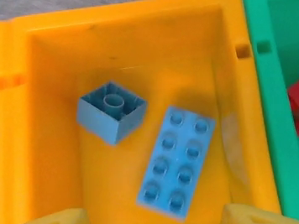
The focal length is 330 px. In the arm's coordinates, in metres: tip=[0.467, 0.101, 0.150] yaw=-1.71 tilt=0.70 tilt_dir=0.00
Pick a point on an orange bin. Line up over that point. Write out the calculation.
Orange bin: at (134, 14)
Going straight down, the gripper lands at: (174, 201)
Error right in the picture ≈ -0.014 m
Error up in the picture ≈ 0.093 m
Picture right, in the arm's axes = (cos(yaw), sin(yaw)) = (cos(-1.71), sin(-1.71)) = (-0.139, -0.990)
Picture up, in the arm's axes = (-sin(yaw), cos(yaw)) = (0.990, -0.139)
Move = error right · picture right + error up · picture up = -0.014 · (-0.139, -0.990) + 0.093 · (0.990, -0.139) = (0.094, 0.001) m
Goal = tip + move = (0.467, 0.101) + (0.094, 0.001) = (0.561, 0.102) m
Length of the move = √(0.094² + 0.001²) = 0.094 m
Lined up to begin with (within 0.02 m)? 0.094 ≥ 0.02, so no
